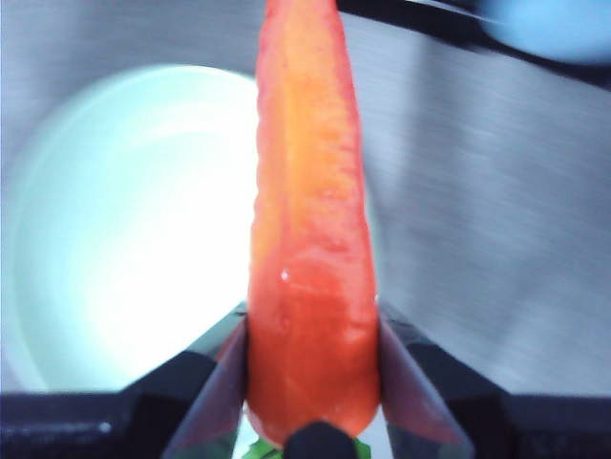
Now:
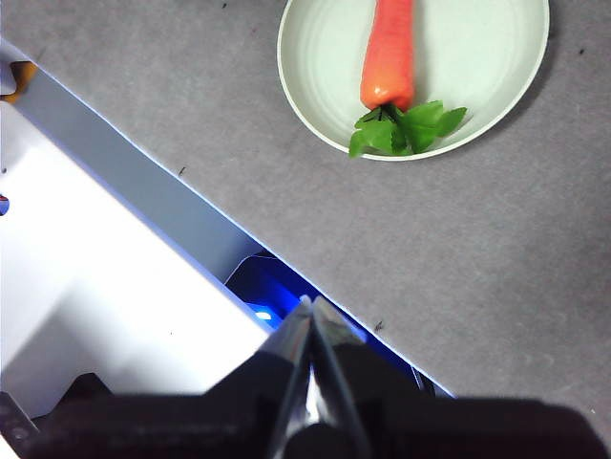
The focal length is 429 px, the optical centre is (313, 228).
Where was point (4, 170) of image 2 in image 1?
out of view
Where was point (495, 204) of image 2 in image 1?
out of view
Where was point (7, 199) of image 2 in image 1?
out of view
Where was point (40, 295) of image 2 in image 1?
out of view
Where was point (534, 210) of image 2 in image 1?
out of view
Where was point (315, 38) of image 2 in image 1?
[71, 254]
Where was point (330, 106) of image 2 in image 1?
[107, 356]
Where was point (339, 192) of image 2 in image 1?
out of view
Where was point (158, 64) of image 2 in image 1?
out of view
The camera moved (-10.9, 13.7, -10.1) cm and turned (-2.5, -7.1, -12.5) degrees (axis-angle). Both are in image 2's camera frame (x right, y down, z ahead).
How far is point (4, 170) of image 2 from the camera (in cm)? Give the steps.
Same point in image 1: out of view, so can't triangulate
Depth ≈ 43.7 cm
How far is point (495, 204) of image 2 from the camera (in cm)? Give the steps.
Same point in image 1: out of view, so can't triangulate
Depth ≈ 31.3 cm
